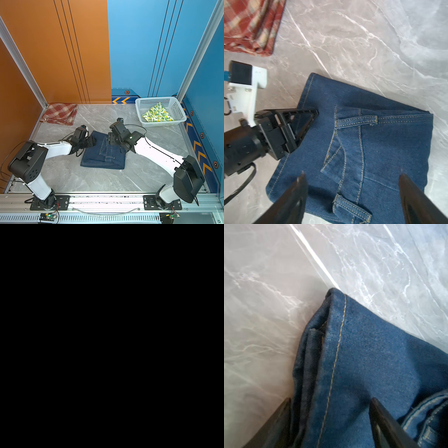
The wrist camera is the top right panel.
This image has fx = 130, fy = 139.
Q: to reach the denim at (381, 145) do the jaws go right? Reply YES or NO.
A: YES
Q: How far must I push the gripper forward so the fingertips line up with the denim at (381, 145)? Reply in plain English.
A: Ignoring sideways offset, the denim at (381, 145) is ahead of the fingertips along the gripper's pointing direction by 0.105 m.
